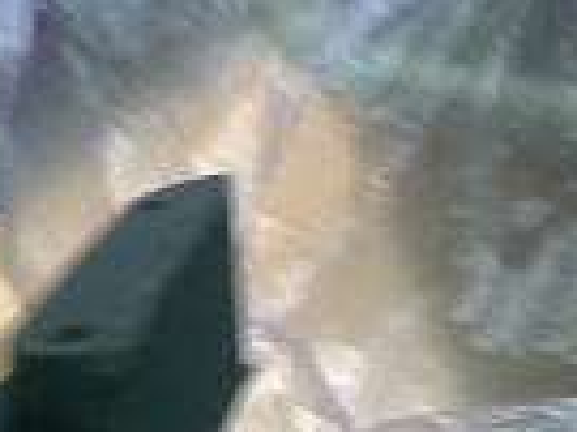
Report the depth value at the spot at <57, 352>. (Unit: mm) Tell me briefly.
Close to 78 mm.
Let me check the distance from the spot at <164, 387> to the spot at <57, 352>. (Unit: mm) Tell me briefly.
Straight line: 13 mm.
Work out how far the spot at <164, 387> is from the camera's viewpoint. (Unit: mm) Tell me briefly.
The depth is 88 mm.
